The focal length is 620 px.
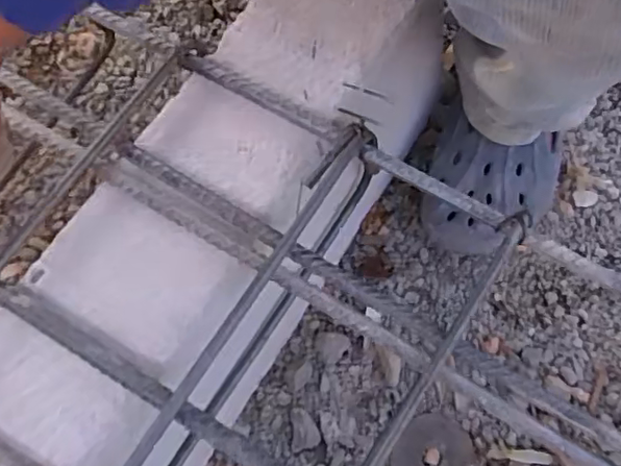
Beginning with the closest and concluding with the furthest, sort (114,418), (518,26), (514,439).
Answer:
(518,26) → (114,418) → (514,439)

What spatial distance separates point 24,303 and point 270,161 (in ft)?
0.478

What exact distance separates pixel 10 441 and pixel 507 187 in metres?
0.365

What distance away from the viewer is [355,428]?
1.737 feet

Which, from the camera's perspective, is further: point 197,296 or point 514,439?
point 514,439

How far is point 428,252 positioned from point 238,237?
0.763ft

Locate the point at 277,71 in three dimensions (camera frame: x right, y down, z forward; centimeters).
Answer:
(-1.8, -10.1, 39.3)

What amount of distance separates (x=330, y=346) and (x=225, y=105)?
236 mm

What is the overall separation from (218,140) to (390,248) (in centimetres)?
21.8

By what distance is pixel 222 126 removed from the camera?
396mm

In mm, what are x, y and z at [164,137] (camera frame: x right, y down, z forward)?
(-83, -60, 401)

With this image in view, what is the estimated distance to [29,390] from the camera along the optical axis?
14.76 inches

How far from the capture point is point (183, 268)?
0.373m

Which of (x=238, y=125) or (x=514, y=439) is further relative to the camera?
(x=514, y=439)

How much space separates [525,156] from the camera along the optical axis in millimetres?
501

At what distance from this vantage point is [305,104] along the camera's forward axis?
38.6cm

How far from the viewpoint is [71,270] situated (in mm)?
391

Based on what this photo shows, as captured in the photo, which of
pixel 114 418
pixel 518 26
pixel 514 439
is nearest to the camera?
pixel 518 26

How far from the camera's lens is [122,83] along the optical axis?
0.661m

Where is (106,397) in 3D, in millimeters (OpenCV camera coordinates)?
(-99, 83, 365)

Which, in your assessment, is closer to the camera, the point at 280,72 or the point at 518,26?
the point at 518,26

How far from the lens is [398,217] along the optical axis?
0.558m

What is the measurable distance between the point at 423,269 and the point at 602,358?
0.554 ft
